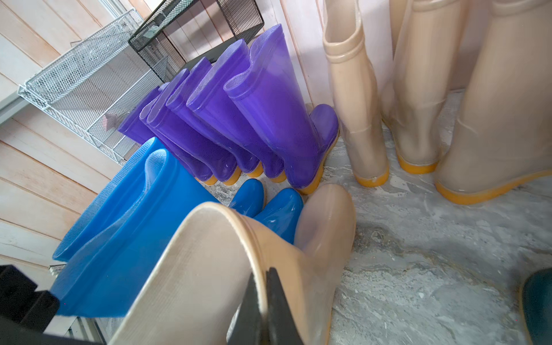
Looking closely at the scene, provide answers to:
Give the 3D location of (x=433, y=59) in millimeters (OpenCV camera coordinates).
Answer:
(164, -100, 187)

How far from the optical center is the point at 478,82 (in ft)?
0.528

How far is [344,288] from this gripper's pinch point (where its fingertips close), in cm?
26.0

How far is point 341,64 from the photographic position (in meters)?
0.190

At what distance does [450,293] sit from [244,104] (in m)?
0.340

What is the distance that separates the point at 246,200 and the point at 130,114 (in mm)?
383

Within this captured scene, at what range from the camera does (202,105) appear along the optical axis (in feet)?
1.023

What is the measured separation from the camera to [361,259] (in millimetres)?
305

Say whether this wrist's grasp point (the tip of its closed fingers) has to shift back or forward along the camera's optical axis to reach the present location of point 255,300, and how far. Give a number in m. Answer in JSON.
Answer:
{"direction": "back", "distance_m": 0.023}

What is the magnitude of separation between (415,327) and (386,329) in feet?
0.104

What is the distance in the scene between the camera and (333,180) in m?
0.412

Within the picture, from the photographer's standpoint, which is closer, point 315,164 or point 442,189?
point 442,189

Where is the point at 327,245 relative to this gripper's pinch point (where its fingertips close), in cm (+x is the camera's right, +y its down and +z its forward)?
(7.6, 3.6, 14.1)

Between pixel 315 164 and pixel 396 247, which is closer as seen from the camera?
pixel 396 247

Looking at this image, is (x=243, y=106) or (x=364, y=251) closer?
(x=243, y=106)

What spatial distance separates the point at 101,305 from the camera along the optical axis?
178 mm

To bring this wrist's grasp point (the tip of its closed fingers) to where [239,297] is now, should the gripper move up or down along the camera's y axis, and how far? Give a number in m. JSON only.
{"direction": "down", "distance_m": 0.039}

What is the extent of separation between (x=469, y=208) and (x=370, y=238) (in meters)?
0.137

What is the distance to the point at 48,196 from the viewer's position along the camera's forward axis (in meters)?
0.547

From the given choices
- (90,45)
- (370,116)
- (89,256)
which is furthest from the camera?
(90,45)

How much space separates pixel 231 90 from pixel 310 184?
24.0cm

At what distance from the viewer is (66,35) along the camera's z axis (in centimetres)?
54.9

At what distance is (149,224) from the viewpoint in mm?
190

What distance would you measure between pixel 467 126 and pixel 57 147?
0.868 meters

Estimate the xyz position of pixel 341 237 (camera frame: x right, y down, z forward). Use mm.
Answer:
(103, 84, 258)

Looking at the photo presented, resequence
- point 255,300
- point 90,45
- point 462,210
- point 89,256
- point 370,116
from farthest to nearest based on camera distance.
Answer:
point 90,45 > point 462,210 > point 370,116 > point 89,256 > point 255,300

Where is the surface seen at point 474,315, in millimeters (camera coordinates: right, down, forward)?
(237, 154, 218)
